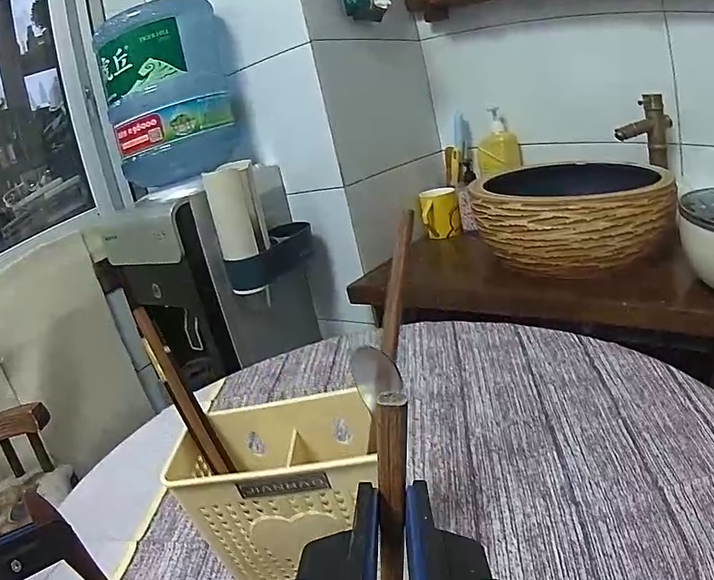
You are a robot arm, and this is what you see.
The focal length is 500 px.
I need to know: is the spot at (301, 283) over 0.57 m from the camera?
yes
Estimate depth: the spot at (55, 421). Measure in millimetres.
954
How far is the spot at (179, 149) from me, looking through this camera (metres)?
0.912
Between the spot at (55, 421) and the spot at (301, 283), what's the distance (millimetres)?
647
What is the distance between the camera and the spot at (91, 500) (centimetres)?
50.0
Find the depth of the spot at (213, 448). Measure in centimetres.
31.0
